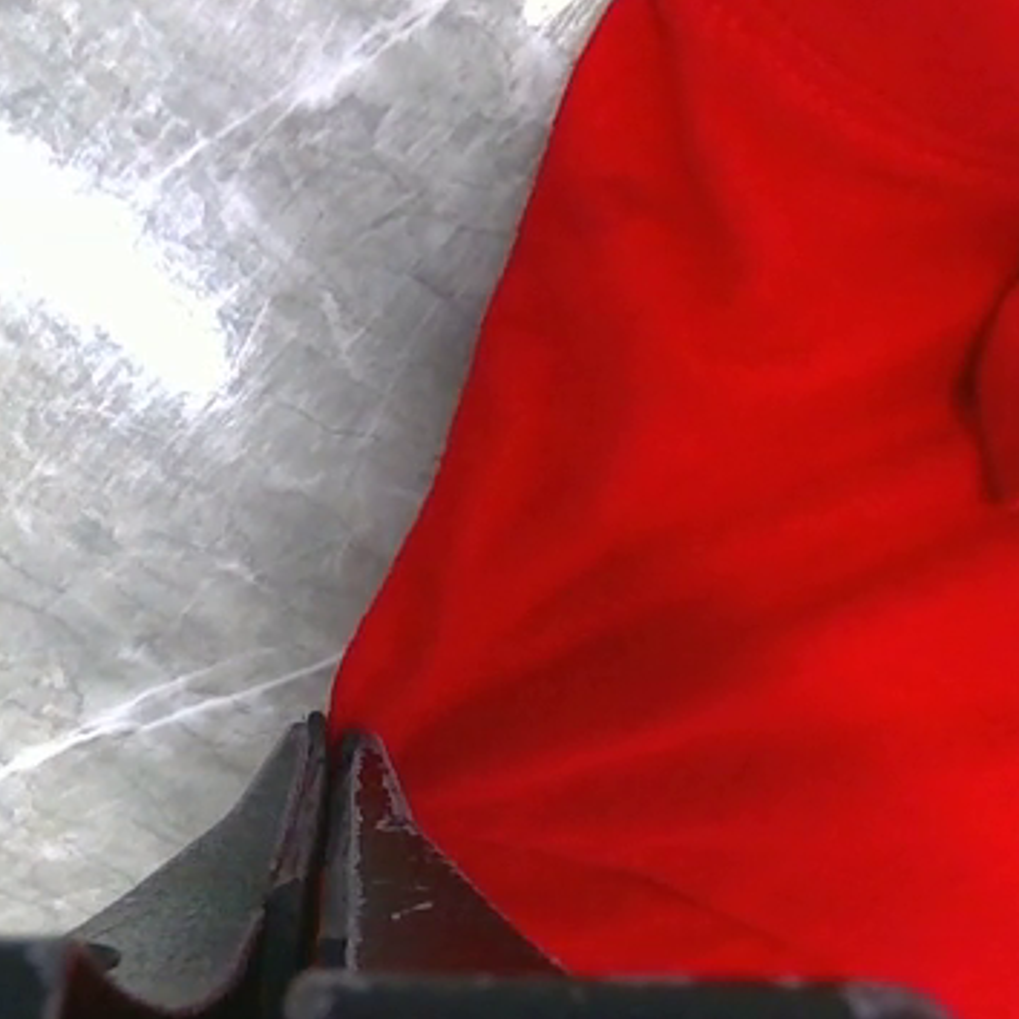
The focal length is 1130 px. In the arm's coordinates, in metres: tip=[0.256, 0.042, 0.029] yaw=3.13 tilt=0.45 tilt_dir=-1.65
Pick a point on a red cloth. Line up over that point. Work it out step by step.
Red cloth: at (916, 225)
Spot straight below the gripper: (341, 693)
Gap right in the image ≈ 0.070 m
Gap up in the image ≈ 0.066 m
Image right, in the arm's axes = (cos(yaw), sin(yaw)) = (cos(3.13), sin(3.13)) = (-1.000, 0.012)
Image up, in the arm's axes = (-sin(yaw), cos(yaw)) = (-0.012, -1.000)
Move = gap right × image right + gap up × image up = 0.070 × (-1.000, 0.012) + 0.066 × (-0.012, -1.000) = (-0.071, -0.065) m
New position = tip + move = (0.256, 0.042) + (-0.071, -0.065) = (0.185, -0.023) m
Length of the move = √((-0.071)² + (-0.065)²) = 0.096 m
Lined up already (within 0.02 m)? 0.096 ≥ 0.02, so no
